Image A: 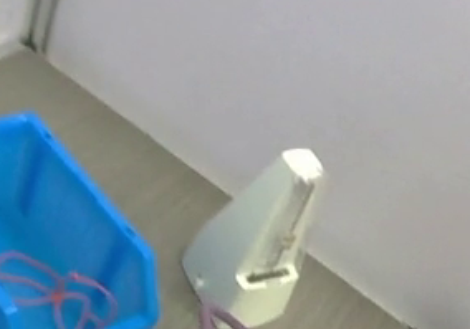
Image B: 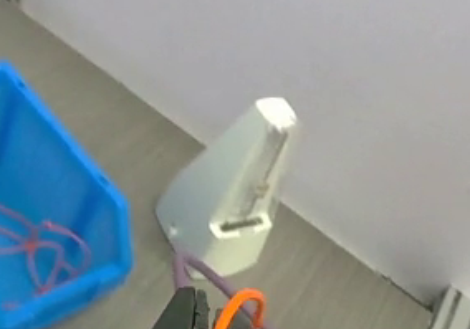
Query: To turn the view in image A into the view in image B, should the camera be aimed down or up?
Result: down
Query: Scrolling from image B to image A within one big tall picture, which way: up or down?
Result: up
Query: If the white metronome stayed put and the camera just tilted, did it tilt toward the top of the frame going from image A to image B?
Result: no
